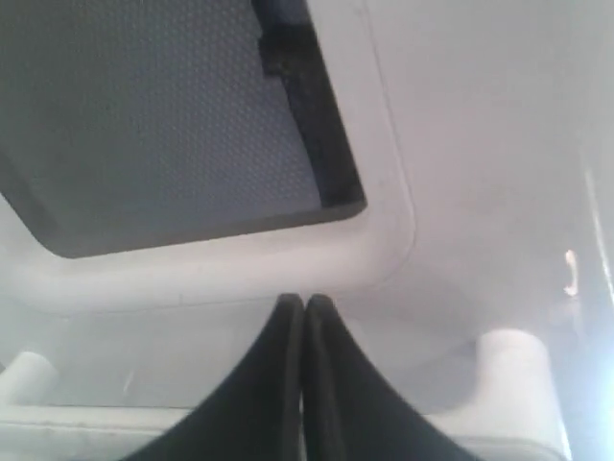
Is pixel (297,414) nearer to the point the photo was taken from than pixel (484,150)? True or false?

True.

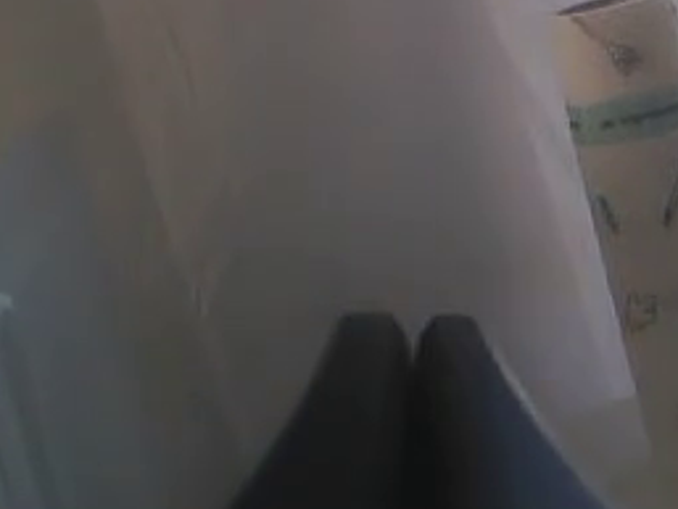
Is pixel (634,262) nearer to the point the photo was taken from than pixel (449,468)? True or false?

False.

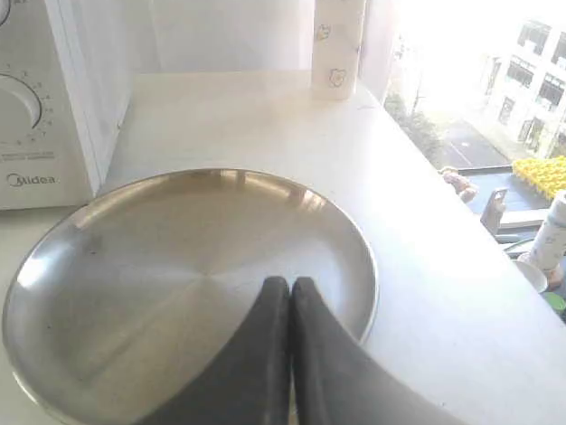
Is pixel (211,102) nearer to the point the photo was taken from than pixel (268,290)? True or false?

False.

